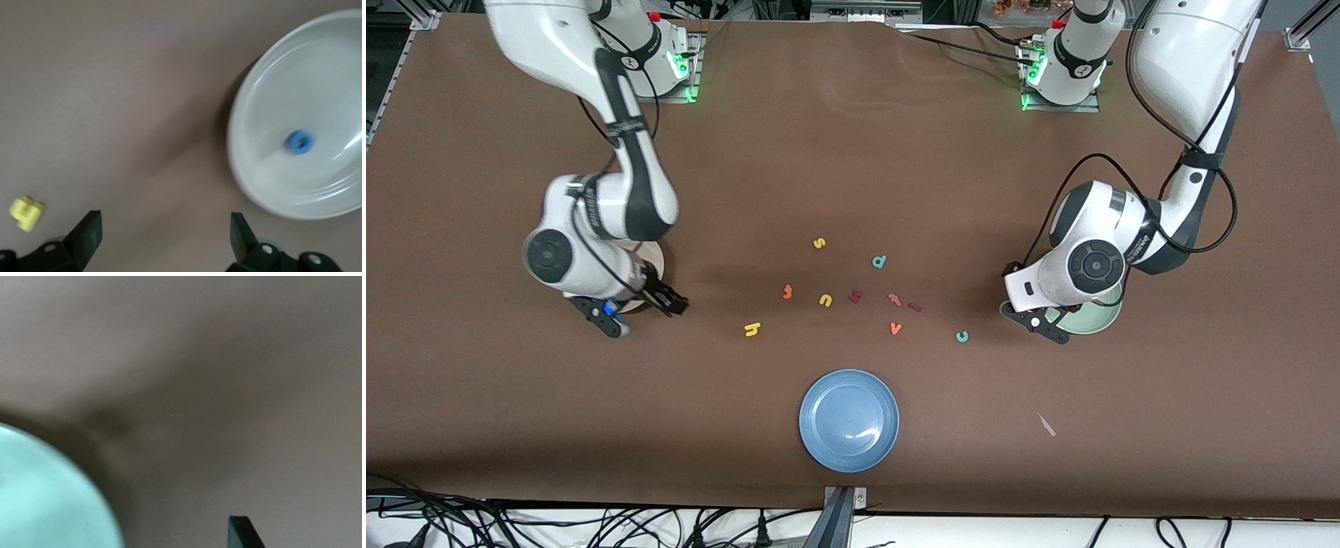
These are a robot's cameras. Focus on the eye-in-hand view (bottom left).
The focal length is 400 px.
i need the depth for the spot at (268, 329)
[m]
=> 0.230 metres.
Can you tell how far the spot at (167, 485) is from the camera in m?
=> 0.265 metres.
Check whether the distance from the camera to the spot at (210, 281) is below 0.4 metres.
=> Yes.
What's the depth to the spot at (318, 298) in m?
=> 0.226 metres.
How far is the spot at (167, 485) to the spot at (204, 537) in m?
=> 0.050 metres.
What's the camera's distance to the spot at (204, 537) in m?
=> 0.284 metres.
Camera-to-spot at (228, 436) range in m?
=> 0.255 metres.
Is it more than 0.1 metres from the camera to the spot at (92, 530)?
=> Yes.
